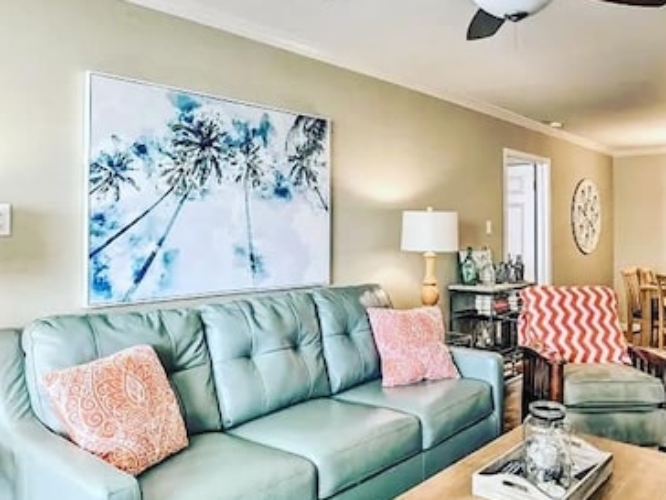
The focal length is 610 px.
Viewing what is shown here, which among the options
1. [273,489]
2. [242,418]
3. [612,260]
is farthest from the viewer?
[612,260]

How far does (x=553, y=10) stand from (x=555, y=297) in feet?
6.03

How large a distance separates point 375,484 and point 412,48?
7.96ft

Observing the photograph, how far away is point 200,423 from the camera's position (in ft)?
8.60

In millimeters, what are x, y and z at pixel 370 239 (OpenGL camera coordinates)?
(262, 78, -4079)

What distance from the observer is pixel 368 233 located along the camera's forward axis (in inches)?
160

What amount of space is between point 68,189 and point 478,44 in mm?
2301

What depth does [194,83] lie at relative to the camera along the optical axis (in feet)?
10.2

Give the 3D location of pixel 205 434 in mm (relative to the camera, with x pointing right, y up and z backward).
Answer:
(-502, -743, -2577)

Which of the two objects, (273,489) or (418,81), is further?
(418,81)

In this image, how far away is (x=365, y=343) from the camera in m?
3.34

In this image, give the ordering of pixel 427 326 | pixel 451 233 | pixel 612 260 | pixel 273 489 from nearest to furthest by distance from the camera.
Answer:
pixel 273 489 < pixel 427 326 < pixel 451 233 < pixel 612 260

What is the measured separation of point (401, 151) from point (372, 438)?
234cm

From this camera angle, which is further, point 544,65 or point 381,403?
point 544,65

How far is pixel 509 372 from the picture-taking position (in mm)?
4792

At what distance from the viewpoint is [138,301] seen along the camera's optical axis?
2923 millimetres

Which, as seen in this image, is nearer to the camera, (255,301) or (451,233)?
(255,301)

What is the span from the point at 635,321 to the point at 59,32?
5461mm

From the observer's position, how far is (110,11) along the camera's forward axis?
2.81 m

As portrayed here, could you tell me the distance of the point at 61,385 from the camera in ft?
7.21

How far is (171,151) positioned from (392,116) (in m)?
1.77

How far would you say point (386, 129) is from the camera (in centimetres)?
418

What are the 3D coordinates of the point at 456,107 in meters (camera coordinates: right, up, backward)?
(1.01, 1.17, -4.81)
